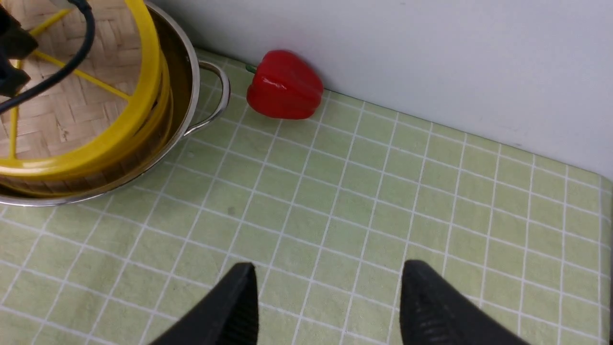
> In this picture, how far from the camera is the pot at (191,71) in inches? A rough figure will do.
19
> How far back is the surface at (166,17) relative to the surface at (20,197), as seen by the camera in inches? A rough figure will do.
4
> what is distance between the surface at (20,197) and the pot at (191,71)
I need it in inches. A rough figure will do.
8
